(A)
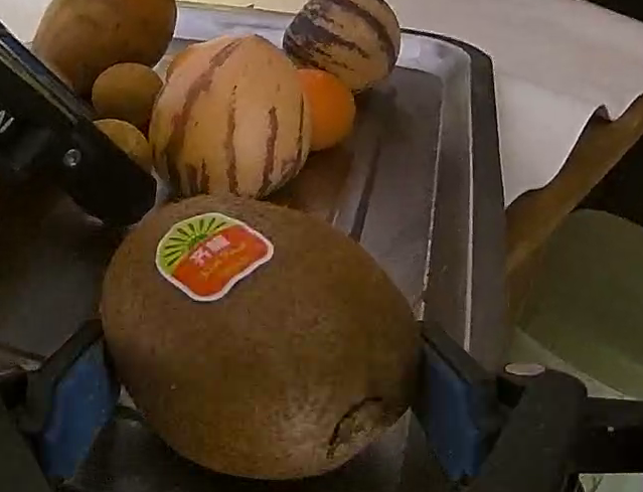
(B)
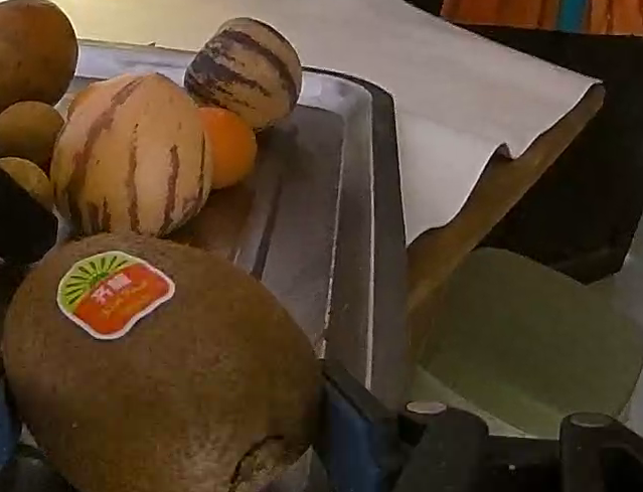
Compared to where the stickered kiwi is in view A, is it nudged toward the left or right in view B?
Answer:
Left
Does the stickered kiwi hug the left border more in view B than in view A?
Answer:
Yes
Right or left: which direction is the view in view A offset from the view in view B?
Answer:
Left
